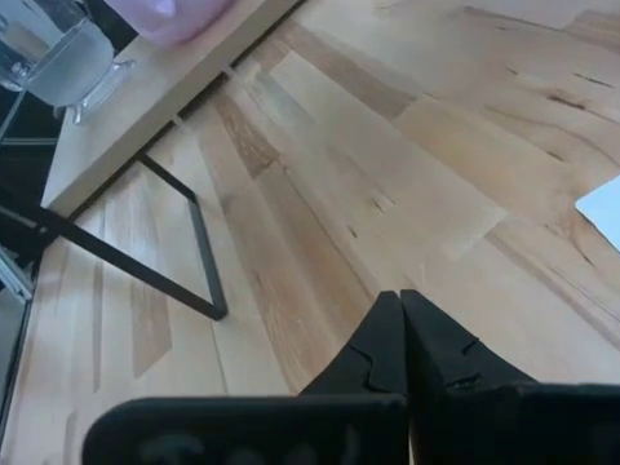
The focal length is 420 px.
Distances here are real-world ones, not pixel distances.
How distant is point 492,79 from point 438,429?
30.4 cm

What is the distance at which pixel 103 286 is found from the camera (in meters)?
0.508

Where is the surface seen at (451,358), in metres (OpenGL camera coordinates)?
(0.023, -0.021, -0.067)

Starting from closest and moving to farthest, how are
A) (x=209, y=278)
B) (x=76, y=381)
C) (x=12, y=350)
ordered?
(x=209, y=278), (x=76, y=381), (x=12, y=350)

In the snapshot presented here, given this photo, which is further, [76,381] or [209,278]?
[76,381]

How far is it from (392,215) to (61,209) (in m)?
0.207

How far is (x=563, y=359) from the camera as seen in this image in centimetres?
18.1

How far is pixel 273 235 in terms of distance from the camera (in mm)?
366

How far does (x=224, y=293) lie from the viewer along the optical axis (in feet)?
1.191

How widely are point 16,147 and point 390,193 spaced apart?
0.573m

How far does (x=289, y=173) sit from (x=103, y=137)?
173 mm

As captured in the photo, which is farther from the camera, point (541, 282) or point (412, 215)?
point (412, 215)

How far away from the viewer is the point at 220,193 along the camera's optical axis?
18.26 inches

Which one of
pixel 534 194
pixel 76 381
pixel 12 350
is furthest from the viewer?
pixel 12 350

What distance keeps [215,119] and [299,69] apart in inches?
5.60

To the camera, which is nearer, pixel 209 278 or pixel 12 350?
pixel 209 278

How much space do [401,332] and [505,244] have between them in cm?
17.8

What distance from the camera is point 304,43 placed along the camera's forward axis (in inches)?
21.71

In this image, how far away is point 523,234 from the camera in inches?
8.87

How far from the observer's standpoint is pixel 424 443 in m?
0.077

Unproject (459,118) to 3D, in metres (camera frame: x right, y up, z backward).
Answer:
(0.113, 0.086, -0.306)

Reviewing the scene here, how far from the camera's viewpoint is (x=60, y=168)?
286mm

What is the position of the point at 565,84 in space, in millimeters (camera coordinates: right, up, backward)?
(170, 99, -262)
